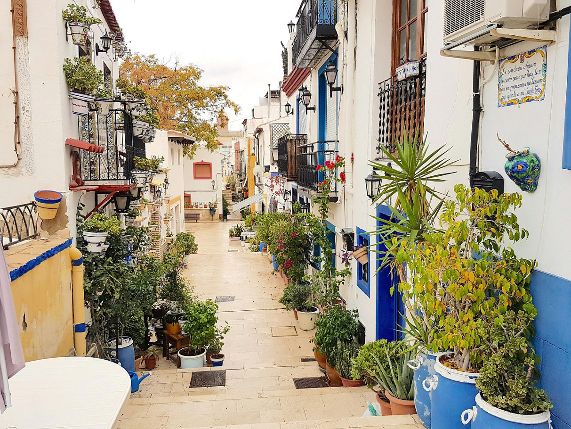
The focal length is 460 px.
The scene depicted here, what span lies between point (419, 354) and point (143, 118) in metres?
7.37

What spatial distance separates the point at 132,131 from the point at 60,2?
2895 millimetres

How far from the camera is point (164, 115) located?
23293 mm

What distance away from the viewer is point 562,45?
2.96m

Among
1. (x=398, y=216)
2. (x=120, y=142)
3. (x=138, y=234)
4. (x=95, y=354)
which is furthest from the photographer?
(x=120, y=142)

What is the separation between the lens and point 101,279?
6.97 m

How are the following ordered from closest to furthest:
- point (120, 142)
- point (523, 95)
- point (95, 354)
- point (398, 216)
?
1. point (523, 95)
2. point (398, 216)
3. point (95, 354)
4. point (120, 142)

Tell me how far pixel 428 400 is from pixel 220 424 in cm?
280

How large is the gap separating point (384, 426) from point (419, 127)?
3.36 metres

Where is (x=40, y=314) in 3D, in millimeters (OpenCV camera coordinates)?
(-2832, 1149, 5231)

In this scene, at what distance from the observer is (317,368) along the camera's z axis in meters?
8.49

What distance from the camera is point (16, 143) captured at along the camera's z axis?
6.72 m

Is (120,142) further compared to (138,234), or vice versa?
(120,142)

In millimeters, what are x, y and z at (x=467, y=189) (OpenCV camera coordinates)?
(1435, -199, 3603)

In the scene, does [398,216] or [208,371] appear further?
[208,371]

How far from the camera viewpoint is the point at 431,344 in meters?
3.49

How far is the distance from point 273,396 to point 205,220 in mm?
30546

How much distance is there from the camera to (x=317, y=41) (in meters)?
9.51

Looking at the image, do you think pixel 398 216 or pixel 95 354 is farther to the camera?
pixel 95 354

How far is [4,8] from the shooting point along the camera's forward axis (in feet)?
21.4

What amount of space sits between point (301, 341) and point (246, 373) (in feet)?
6.78

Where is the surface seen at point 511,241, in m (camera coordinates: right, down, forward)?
(1.77, 0.21, 3.57)

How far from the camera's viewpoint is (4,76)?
261 inches
